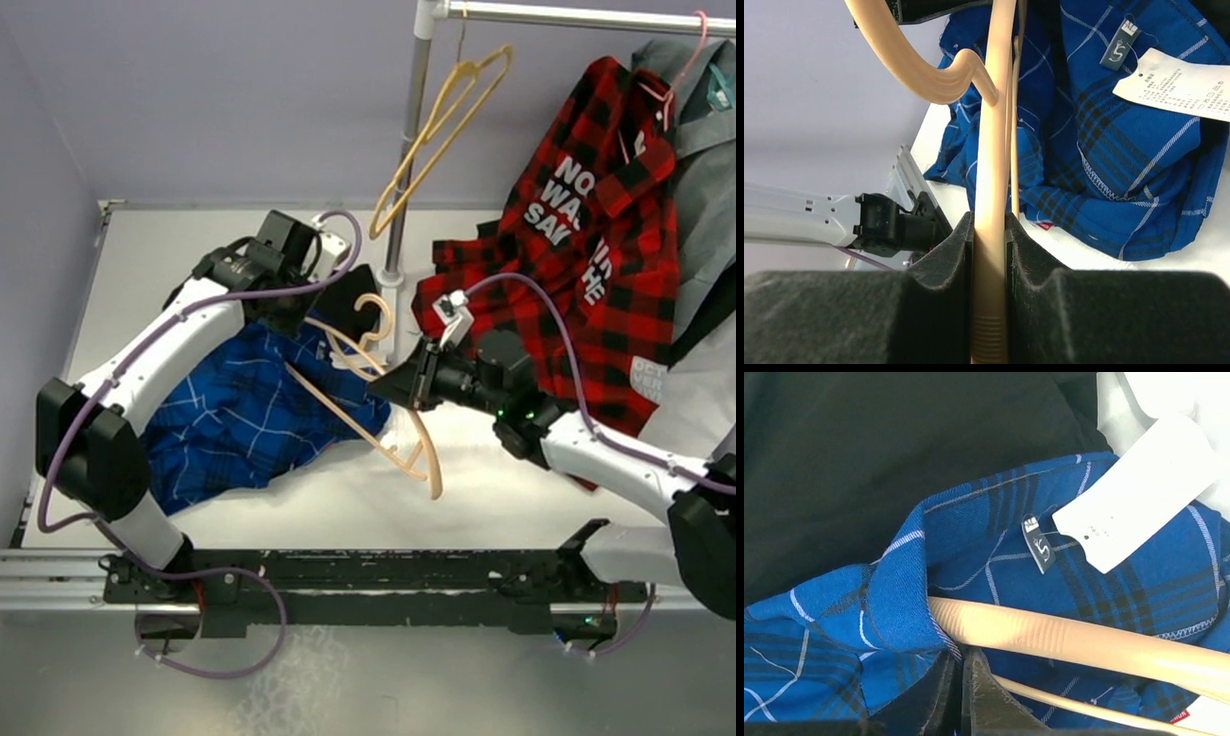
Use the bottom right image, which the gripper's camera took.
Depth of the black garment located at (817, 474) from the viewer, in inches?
9.3 in
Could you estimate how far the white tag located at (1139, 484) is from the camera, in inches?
8.8 in
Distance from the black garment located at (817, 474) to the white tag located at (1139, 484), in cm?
20.3 cm
